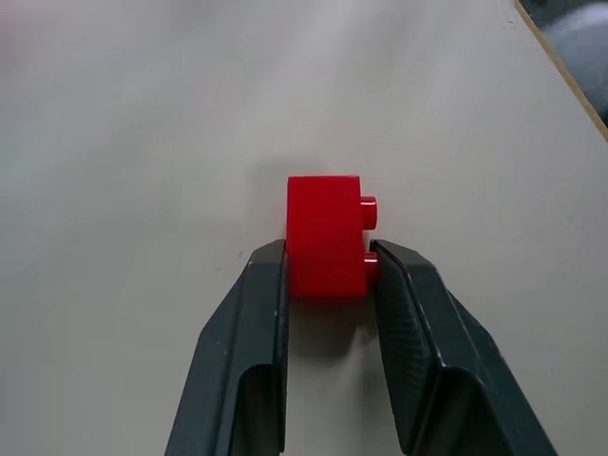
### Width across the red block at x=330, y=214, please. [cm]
About 1.8 centimetres across.

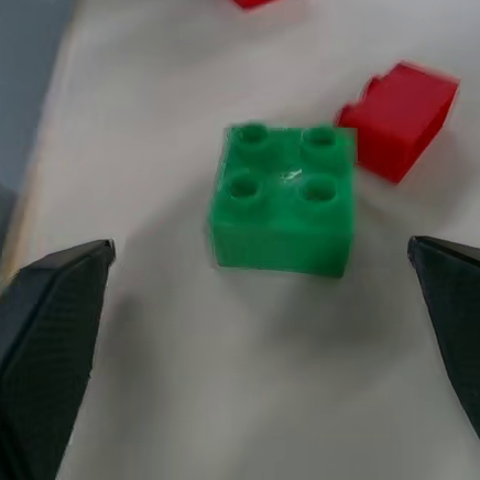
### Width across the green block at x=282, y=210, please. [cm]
About 3.1 centimetres across.

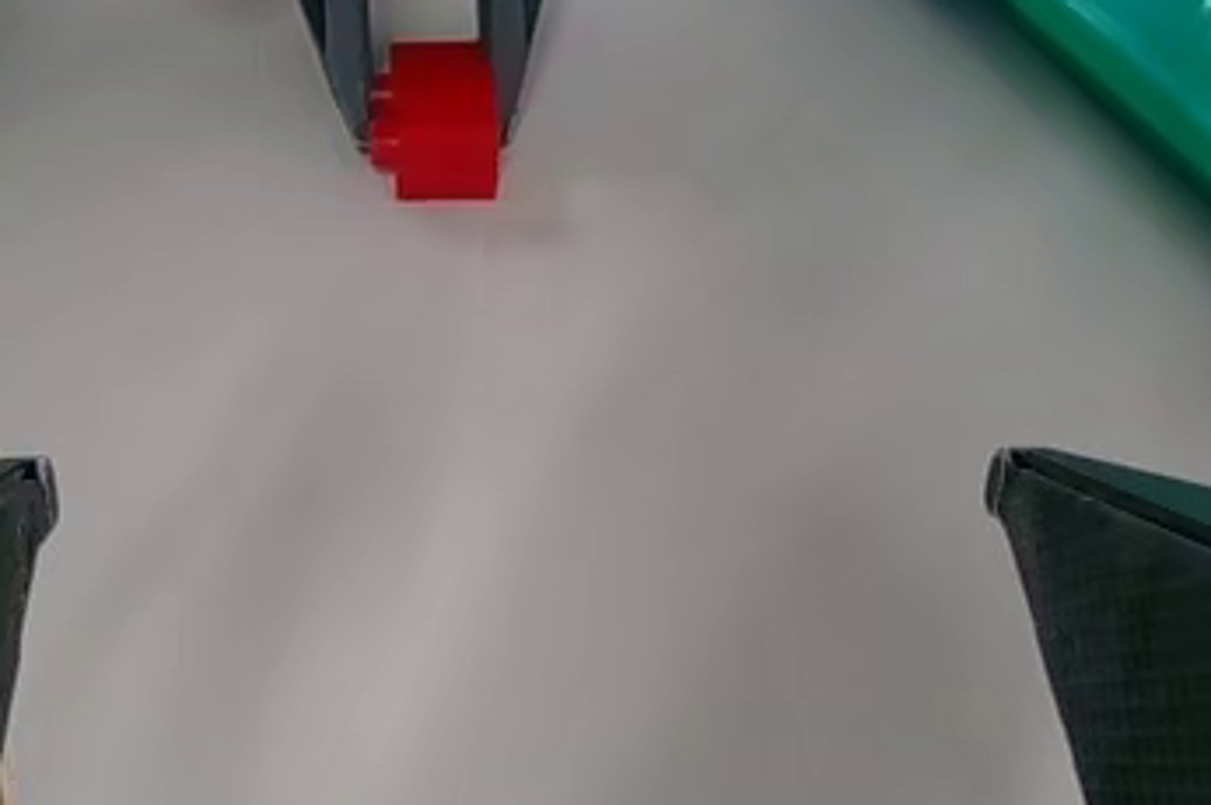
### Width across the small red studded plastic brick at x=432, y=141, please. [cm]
About 2.3 centimetres across.

